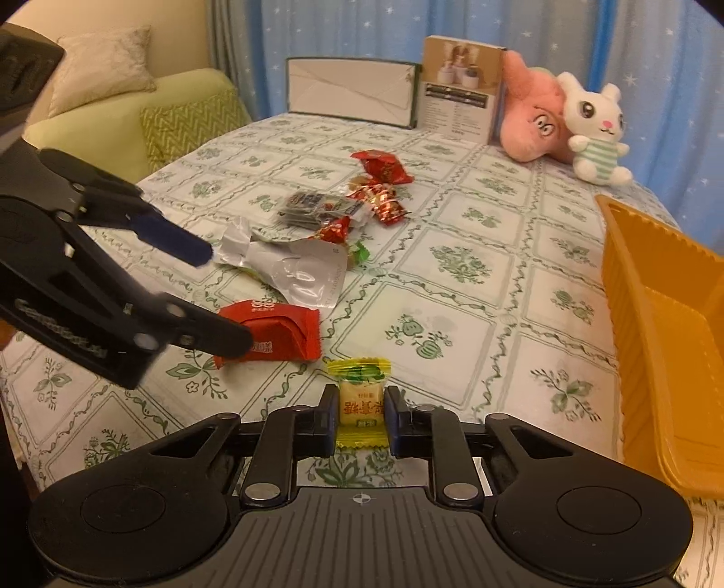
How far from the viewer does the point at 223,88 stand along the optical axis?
3.616 ft

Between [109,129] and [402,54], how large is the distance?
1024mm

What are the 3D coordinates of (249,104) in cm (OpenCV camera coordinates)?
(-50.1, -93.7, 125.7)

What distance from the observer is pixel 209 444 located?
0.071 m

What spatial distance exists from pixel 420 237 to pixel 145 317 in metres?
0.236

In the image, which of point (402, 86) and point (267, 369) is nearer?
point (267, 369)

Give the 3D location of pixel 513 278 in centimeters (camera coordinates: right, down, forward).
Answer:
(12.3, -2.8, 25.2)

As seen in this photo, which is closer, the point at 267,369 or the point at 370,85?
the point at 267,369

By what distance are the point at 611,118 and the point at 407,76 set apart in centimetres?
35.0

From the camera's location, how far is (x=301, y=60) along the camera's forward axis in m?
0.528

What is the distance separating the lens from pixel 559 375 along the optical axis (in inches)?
7.32

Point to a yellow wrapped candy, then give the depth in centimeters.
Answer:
[361,398], 14.1 centimeters

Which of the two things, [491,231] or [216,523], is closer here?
[216,523]

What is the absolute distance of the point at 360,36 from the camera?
780 mm

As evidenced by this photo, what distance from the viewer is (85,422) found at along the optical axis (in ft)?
0.496

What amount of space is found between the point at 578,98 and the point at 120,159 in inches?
53.95

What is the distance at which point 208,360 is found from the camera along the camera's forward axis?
0.627 ft

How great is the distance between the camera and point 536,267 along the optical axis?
0.262 metres
